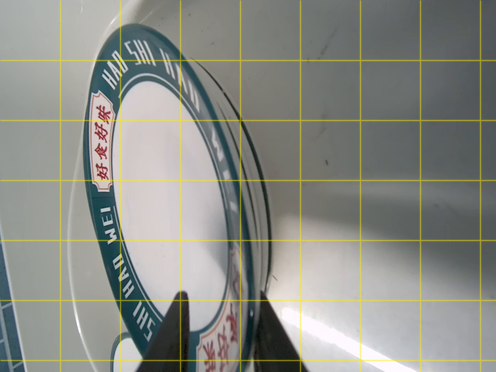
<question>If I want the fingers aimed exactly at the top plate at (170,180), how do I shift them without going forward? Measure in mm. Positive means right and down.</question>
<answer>(-25, -13)</answer>
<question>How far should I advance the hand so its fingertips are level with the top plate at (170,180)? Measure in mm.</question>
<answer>63</answer>
